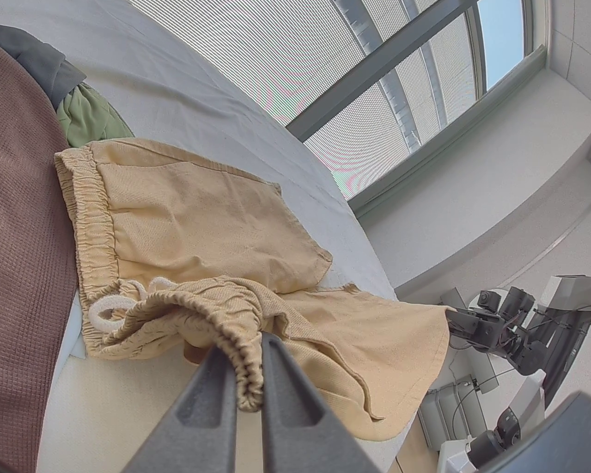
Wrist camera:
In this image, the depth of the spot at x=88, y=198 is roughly 13 centimetres.
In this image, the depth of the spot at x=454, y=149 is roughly 190 centimetres.
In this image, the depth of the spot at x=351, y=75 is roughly 132 centimetres.
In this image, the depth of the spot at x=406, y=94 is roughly 149 centimetres.
